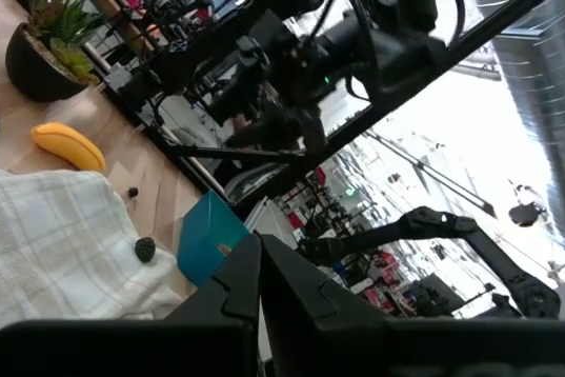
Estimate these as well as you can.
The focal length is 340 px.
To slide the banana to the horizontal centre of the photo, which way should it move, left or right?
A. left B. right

B

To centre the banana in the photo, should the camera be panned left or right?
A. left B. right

A

